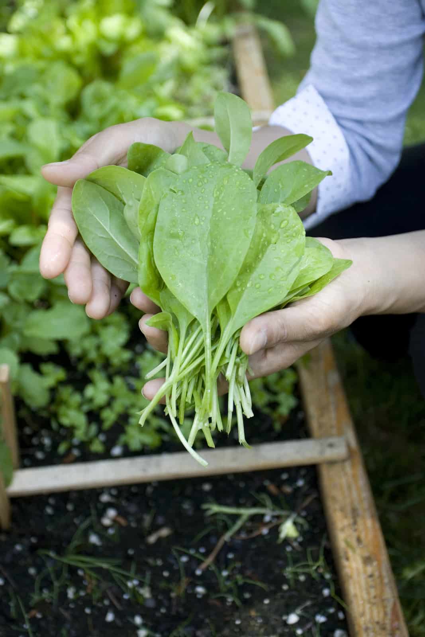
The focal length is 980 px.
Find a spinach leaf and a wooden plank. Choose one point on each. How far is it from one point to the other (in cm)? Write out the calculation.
Spinach leaf: pixel (205, 238), depth ≈ 63.1 cm
Wooden plank: pixel (175, 467), depth ≈ 85.1 cm
Gap in the image plane ≈ 18.3 cm
Depth gap = 85.1 - 63.1 = 22.0 cm
Total distance = √(gap in the image plane² + depth gap²) = √(18.3² + 22.0²) = 28.6 cm
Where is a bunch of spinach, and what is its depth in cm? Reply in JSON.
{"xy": [208, 253], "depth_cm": 63.1}
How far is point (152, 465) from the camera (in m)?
0.854
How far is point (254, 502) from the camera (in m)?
0.864
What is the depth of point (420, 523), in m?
0.893
